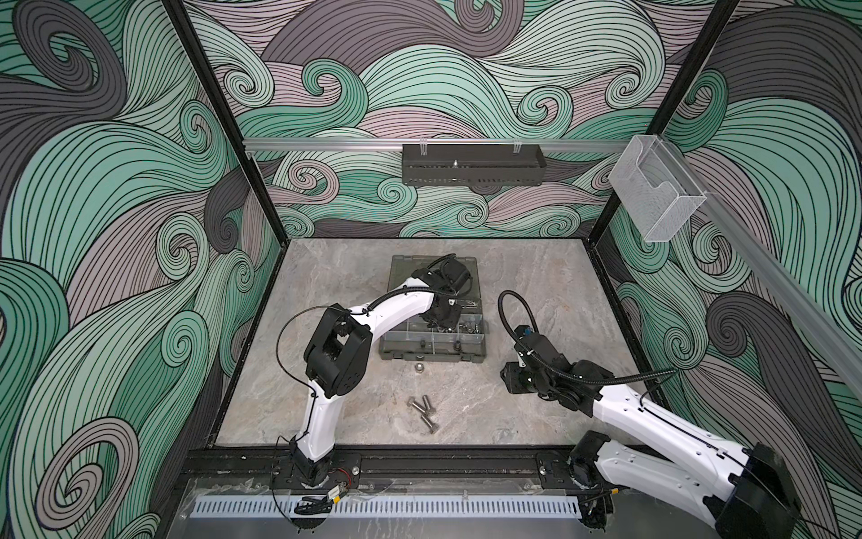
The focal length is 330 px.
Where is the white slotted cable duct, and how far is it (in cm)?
(346, 506), 71.3 cm
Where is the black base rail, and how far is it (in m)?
(206, 464), 0.769 m
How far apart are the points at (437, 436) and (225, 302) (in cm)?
68.9
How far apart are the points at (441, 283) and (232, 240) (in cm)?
67.5
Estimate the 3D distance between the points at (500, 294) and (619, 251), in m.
0.650
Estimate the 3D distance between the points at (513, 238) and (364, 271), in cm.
57.8
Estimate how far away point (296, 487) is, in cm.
72.5
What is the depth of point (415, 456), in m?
0.784
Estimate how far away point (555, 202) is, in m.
1.162
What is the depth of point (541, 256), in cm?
118.5
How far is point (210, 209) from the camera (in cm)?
86.1
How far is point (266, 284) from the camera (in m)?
1.157
